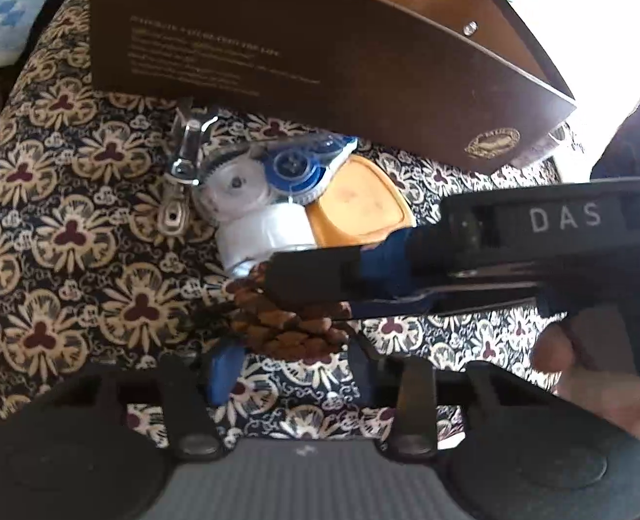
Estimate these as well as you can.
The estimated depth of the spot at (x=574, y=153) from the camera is 44.4 centimeters.
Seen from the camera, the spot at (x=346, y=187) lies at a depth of 19.2 centimeters.
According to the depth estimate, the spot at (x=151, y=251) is 16.0 centimeters from the camera.
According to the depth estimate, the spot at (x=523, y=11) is 59.2 centimeters from the camera.
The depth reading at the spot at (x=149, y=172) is 16.8 centimeters.
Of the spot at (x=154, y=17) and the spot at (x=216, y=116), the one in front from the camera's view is the spot at (x=154, y=17).
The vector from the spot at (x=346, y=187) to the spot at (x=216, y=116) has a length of 7.9 centimeters.
